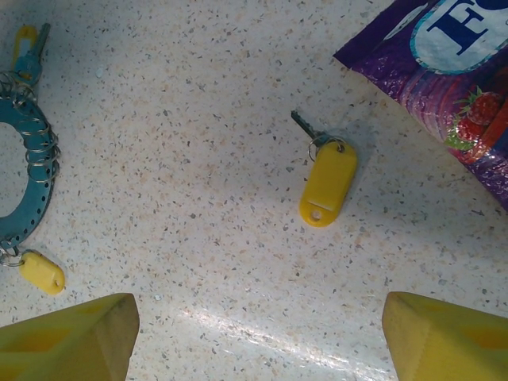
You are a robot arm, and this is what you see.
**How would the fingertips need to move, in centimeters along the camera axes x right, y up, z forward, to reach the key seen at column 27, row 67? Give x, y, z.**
(-19.6, 14.2, 17.0)

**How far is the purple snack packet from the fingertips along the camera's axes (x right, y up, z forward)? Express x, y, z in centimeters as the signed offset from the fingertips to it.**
(7.9, 9.7, 4.5)

